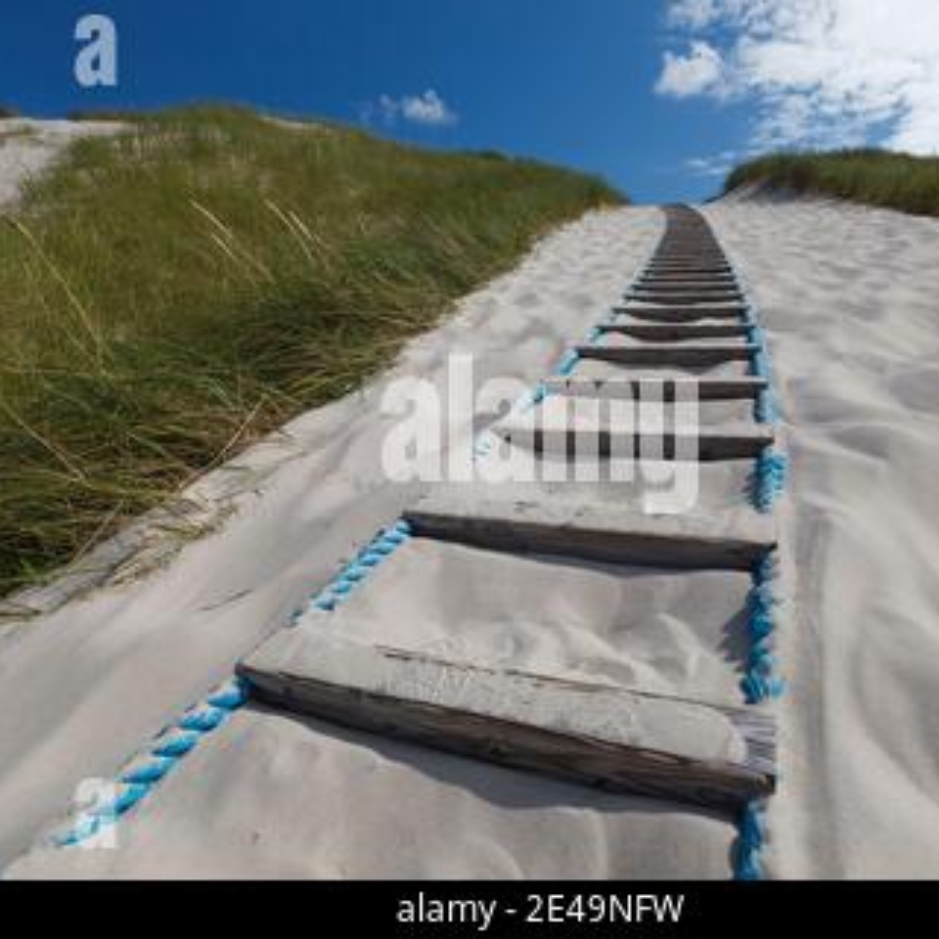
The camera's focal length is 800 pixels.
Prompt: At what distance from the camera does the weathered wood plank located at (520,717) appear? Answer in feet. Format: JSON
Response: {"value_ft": 4.6}

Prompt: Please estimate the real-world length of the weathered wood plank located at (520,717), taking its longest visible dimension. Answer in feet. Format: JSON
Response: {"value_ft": 3.1}

